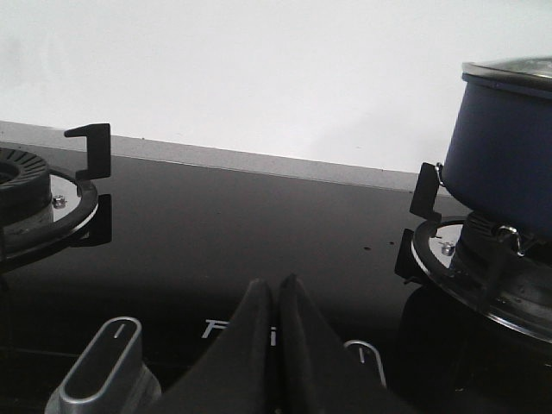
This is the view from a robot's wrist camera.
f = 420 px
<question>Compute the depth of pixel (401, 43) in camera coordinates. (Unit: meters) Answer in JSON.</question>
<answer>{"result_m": 0.524}</answer>
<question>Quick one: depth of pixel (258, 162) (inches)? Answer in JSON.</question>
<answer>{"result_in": 21.2}</answer>
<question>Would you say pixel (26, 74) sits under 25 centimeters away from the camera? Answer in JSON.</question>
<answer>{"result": false}</answer>
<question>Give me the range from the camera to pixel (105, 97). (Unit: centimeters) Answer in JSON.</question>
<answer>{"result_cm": 54.3}</answer>
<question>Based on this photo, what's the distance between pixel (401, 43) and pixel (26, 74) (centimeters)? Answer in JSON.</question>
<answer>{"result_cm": 46.4}</answer>
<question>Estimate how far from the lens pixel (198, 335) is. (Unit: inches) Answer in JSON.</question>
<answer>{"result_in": 9.3}</answer>
